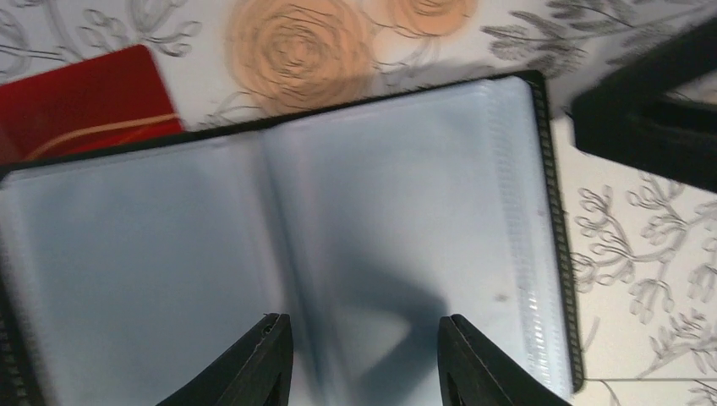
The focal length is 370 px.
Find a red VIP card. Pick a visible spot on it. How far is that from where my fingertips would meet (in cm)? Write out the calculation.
Where the fingertips would meet: pixel (367, 334), depth ~ 9.5 cm
Red VIP card: pixel (93, 105), depth ~ 9.2 cm
Ahead = object depth - fingertip depth = 9.2 - 9.5 = -0.3 cm
Right of the fingertips ~ -6.9 cm
Down from the fingertips ~ -5.9 cm
Straight-line distance = sqrt(ahead**2 + right**2 + down**2) = sqrt((-0.3)**2 + (-6.9)**2 + (-5.9)**2) = 9.1 cm
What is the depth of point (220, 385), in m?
0.061
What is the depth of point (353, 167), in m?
0.095
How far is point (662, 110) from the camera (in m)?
0.090
